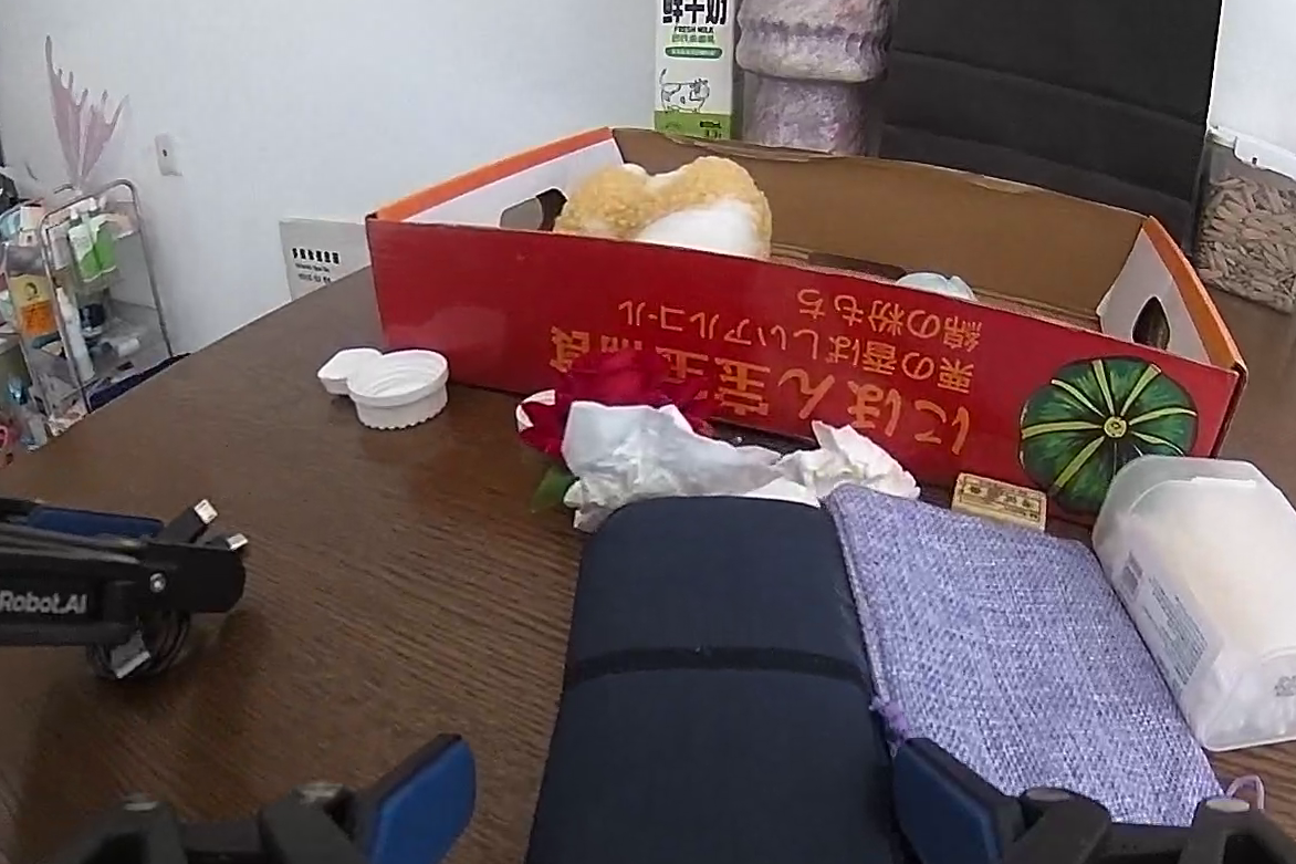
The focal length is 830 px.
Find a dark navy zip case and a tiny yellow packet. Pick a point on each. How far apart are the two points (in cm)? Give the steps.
Dark navy zip case: at (710, 706), depth: about 16.3 cm
Tiny yellow packet: at (997, 500), depth: about 25.2 cm
Gap across the image: about 10.7 cm
Depth gap = 25.2 - 16.3 = 8.9 cm
Total distance = sqrt(gap across the image^2 + depth gap^2) = sqrt(10.7^2 + 8.9^2) = 13.9 cm
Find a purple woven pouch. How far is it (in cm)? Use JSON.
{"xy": [1003, 628], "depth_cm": 19.9}
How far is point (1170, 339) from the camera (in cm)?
28.8
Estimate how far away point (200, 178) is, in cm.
120.9
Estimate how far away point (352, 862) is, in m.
0.074
